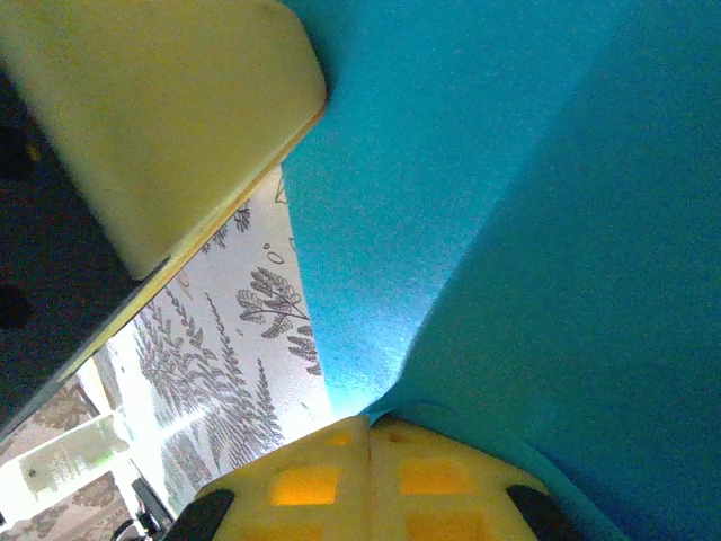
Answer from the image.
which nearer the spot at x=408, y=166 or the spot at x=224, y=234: spot at x=408, y=166
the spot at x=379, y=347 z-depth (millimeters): 84
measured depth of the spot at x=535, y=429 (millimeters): 65
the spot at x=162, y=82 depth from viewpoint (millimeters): 49
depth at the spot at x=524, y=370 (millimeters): 62
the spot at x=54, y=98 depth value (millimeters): 44
